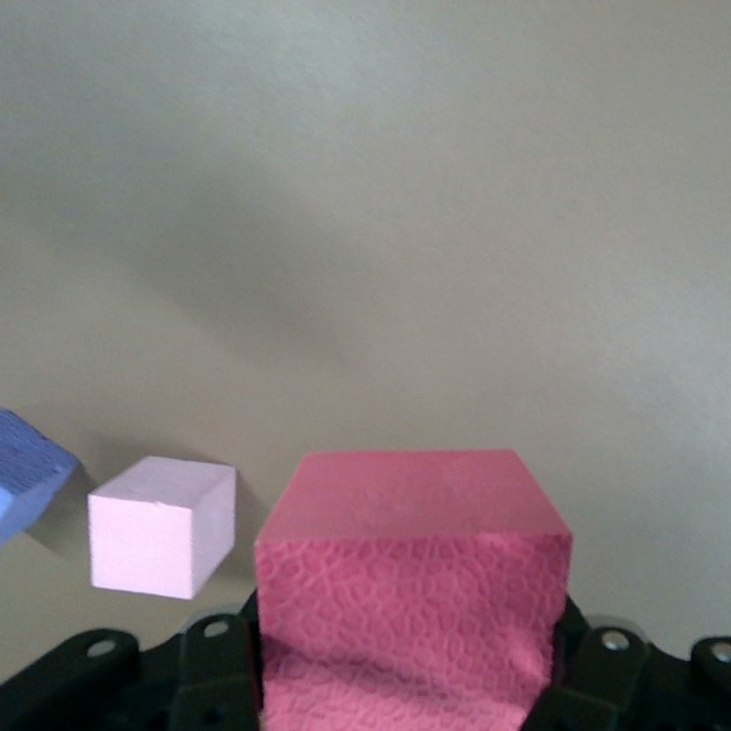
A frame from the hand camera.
If the arm is centered on the pink block at <163, 526> and needs to be centered on the red block at <408, 580>, does it move right or left in the camera view? Right.
Is it untrue that the pink block at <163, 526> is not right of the red block at <408, 580>? No.
Making a collage where they overlap and the real depth order is kept, which of the pink block at <163, 526> or the red block at <408, 580> goes in front? The red block.
